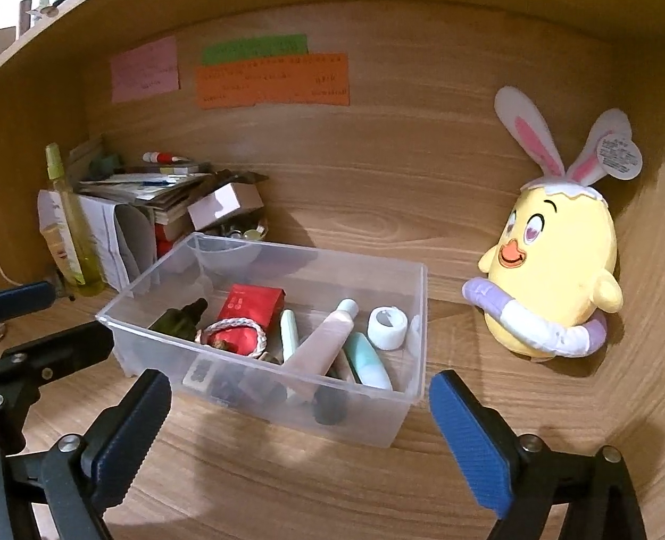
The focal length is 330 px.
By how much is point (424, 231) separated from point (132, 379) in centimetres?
36.7

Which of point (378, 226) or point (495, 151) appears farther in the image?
point (378, 226)

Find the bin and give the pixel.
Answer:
(416, 357)

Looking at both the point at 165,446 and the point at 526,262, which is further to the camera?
the point at 526,262

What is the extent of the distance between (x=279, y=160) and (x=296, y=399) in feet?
0.986

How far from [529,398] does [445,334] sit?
116mm

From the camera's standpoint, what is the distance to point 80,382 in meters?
0.240

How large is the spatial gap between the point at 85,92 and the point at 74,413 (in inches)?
20.51

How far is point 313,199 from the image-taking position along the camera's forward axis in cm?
41.3

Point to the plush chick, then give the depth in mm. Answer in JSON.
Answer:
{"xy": [554, 262], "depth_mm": 229}

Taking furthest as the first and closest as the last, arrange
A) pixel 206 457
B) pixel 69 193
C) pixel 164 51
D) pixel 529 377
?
pixel 164 51 → pixel 69 193 → pixel 529 377 → pixel 206 457

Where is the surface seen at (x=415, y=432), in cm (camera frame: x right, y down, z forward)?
(6.8, 12.6, 22.9)

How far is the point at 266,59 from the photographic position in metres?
0.330

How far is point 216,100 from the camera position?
371 millimetres

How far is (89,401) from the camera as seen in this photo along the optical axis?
22.4 cm

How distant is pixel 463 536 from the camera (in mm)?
151

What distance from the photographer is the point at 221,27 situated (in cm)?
31.5

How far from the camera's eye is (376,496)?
18.4 centimetres

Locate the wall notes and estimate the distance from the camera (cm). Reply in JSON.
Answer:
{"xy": [272, 77], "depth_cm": 34.3}

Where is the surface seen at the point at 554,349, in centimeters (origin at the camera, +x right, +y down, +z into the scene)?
(18.0, 6.1, 21.3)
